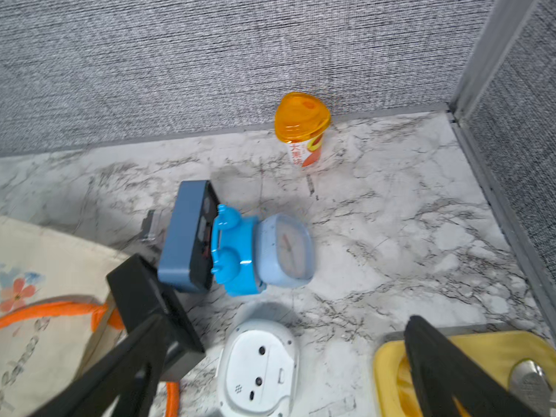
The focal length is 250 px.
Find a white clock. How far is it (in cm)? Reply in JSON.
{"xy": [257, 368], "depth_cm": 30.7}
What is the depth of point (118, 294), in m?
0.32
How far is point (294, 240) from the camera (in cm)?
36.8
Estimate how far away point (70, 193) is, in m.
0.55
